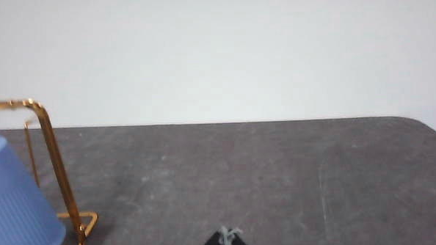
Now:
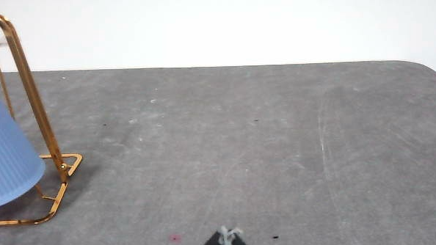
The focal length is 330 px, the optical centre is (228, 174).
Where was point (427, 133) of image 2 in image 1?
[423, 192]
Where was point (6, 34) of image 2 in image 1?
[39, 116]
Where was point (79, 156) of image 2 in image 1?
[95, 215]
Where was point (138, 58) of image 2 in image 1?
[150, 116]
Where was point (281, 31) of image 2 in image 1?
[283, 91]
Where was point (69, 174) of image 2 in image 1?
[85, 234]
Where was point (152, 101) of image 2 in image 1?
[163, 158]
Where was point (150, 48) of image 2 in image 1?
[161, 107]
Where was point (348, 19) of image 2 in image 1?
[345, 80]
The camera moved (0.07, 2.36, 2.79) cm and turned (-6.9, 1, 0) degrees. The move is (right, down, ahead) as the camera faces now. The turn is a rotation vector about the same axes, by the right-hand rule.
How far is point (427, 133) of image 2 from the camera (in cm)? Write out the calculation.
Match in image 1: (423, 192)
Lens distortion: small
Corrected for the turn = (423, 192) rotated by (6.9, -1, 0) degrees = (415, 152)
Disparity in y = 152 − 133 = 19 px
Pixels from centre = 152 − 174 = -22 px
Depth = (focal length × move down − pixels from centre × move ahead) ÷ disparity = (330 × 2.36 − (-22) × 2.79) ÷ 19 = (778.8 − (-61.38)) ÷ 19 = 840.18 ÷ 19 = 44.2 cm
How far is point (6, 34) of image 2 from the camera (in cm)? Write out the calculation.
Match in image 1: (39, 116)
Lens distortion: small
Corrected for the turn = (39, 116) rotated by (6.9, -1, 0) degrees = (26, 73)
Disparity in y = 73 − 34 = 39 px
Pixels from centre = 73 − 174 = -101 px
Depth = (focal length × move down − pixels from centre × move ahead) ÷ disparity = (330 × 2.36 − (-101) × 2.79) ÷ 39 = (778.8 − (-281.79)) ÷ 39 = 1060.59 ÷ 39 = 27.2 cm
